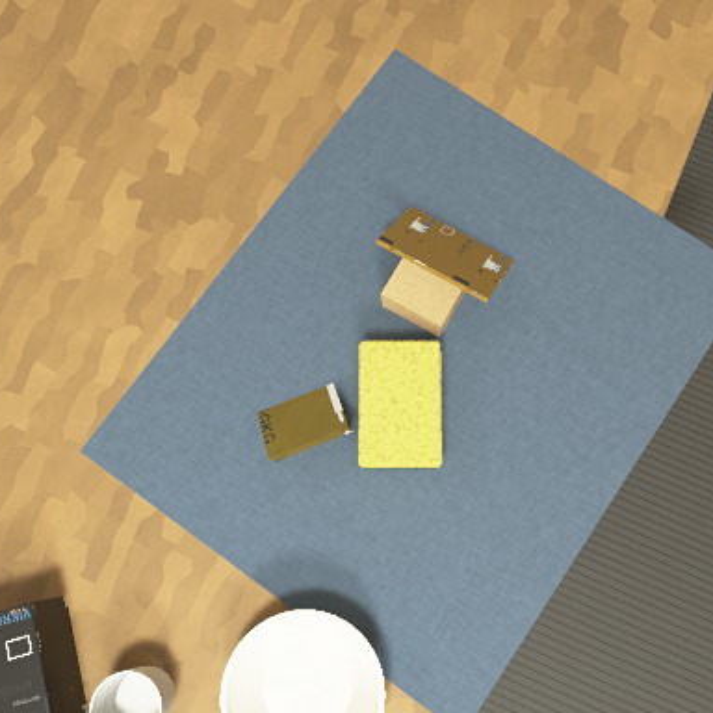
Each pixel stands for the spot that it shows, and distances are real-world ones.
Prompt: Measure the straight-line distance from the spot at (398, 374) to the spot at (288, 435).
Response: 11cm

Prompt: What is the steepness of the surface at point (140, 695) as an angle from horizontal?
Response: 0 degrees

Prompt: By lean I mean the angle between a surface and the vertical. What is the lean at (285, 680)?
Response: 90 degrees

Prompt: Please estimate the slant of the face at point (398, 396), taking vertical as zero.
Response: 90 degrees

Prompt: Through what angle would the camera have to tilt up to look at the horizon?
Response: 77 degrees

